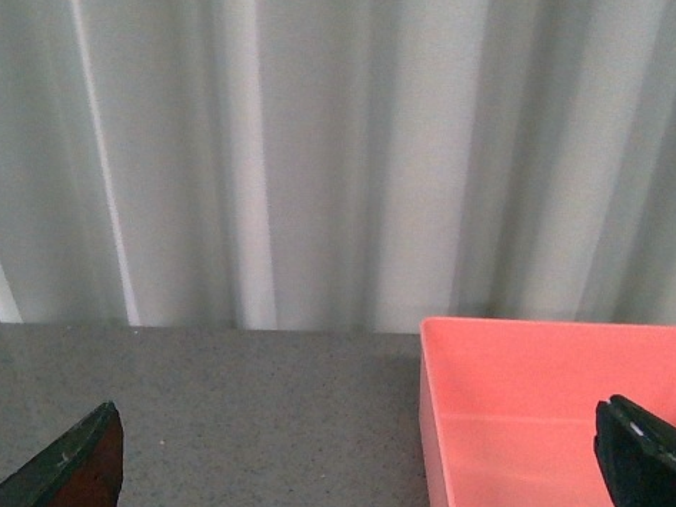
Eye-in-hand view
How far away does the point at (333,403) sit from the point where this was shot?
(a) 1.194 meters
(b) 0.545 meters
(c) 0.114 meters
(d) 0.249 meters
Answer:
(b)
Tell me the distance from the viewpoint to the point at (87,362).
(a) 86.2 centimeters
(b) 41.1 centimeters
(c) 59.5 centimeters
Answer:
(c)
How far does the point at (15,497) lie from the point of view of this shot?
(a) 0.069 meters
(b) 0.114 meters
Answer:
(a)
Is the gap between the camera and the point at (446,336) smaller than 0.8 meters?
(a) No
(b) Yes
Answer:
(b)
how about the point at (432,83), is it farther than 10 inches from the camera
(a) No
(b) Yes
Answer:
(b)
